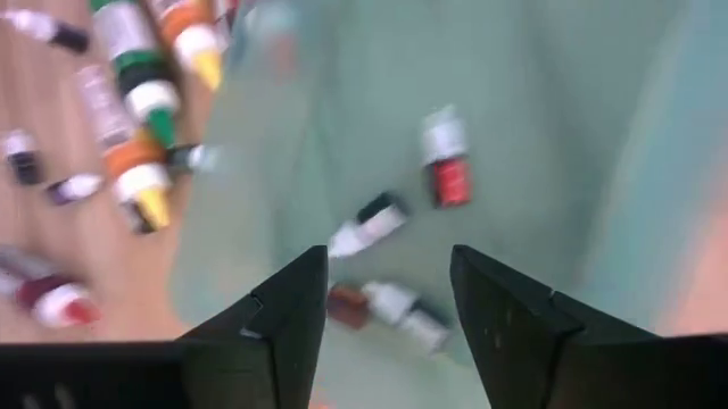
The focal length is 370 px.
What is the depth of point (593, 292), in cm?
17.4
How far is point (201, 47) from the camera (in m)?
0.222
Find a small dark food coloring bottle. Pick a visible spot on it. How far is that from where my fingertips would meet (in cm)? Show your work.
Where the fingertips would meet: pixel (398, 268), depth: about 10.9 cm
Small dark food coloring bottle: pixel (446, 149), depth: about 19.6 cm
Forward = object depth - fingertip depth = 19.6 - 10.9 = 8.7 cm
Right of the fingertips: about 3.4 cm
Down from the fingertips: about -4.8 cm
Straight-line distance = sqrt(forward^2 + right^2 + down^2) = sqrt(8.7^2 + 3.4^2 + (-4.8)^2) = 10.5 cm
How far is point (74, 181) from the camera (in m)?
0.276
